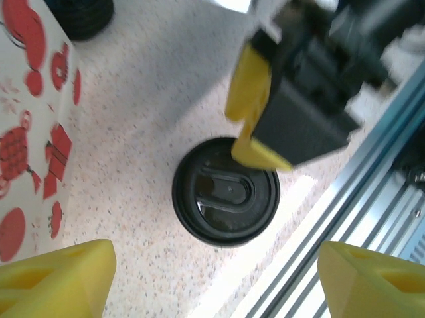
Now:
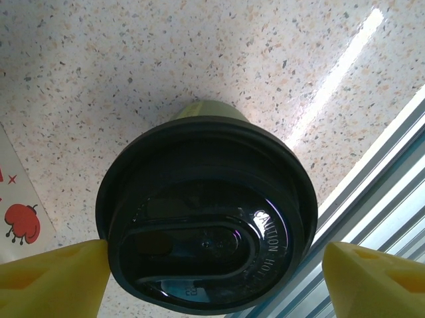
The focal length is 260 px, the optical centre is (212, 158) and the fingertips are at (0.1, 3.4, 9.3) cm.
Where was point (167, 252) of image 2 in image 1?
[210, 192]
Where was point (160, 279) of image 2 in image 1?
[203, 204]
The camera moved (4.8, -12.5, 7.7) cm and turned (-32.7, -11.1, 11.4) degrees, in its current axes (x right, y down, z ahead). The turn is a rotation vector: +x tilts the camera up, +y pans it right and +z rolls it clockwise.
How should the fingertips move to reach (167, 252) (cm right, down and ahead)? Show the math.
Match in image 1: (210, 192)
Lens distortion: small
With the camera's turn undone = (210, 192) rotated by (32.7, 11.1, -11.4) degrees = (256, 29)
Parallax in y = 29 - 252 = -223 px
Pixels from centre = 29 - 158 = -129 px
Depth = (focal length * move down - pixels from centre * move ahead) / parallax = (260 * (-12.5) - (-129) * 7.7) / (-223) = (-3250 - (-993.3)) / (-223) = -2256.7 / (-223) = 10.1 cm
Right of the camera = (x - centre x) * depth / focal length = (167 - 212) * 10.1 / 260 = -1.7 cm
Down from the camera = (y - centre y) * depth / focal length = (252 - 158) * 10.1 / 260 = 3.7 cm
From the fingertips = (right, down, depth) - fingertips = (-1.7, 3.7, 10.1) - (0.1, 3.4, 9.3) = (-1.8, 0.3, 0.8) cm
Between the fingers? maybe
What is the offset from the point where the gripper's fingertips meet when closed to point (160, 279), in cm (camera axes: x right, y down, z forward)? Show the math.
Match in image 1: (203, 204)
Lens distortion: small
With the camera's turn undone = (203, 204) rotated by (32.7, 11.1, -11.4) degrees = (250, 45)
Parallax in y = 45 - 279 = -234 px
Pixels from centre = 45 - 158 = -113 px
Depth = (focal length * move down - pixels from centre * move ahead) / parallax = (260 * (-12.5) - (-113) * 7.7) / (-234) = (-3250 - (-870.1)) / (-234) = -2379.9 / (-234) = 10.2 cm
Right of the camera = (x - centre x) * depth / focal length = (160 - 212) * 10.2 / 260 = -2.0 cm
Down from the camera = (y - centre y) * depth / focal length = (279 - 158) * 10.2 / 260 = 4.7 cm
From the fingertips = (right, down, depth) - fingertips = (-2.0, 4.7, 10.2) - (0.1, 3.4, 9.3) = (-2.1, 1.3, 0.9) cm
Between the fingers? maybe
